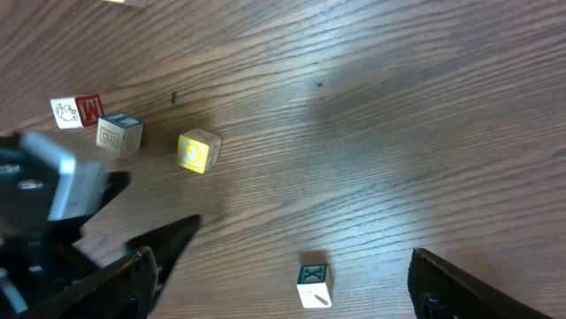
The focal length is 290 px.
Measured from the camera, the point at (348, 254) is 29.7 cm away.
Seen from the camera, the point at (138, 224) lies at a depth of 34.9 cm.
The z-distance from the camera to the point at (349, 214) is 28.1 cm.
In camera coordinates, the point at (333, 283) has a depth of 31.2 cm.
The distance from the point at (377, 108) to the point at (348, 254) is 15.2 cm.
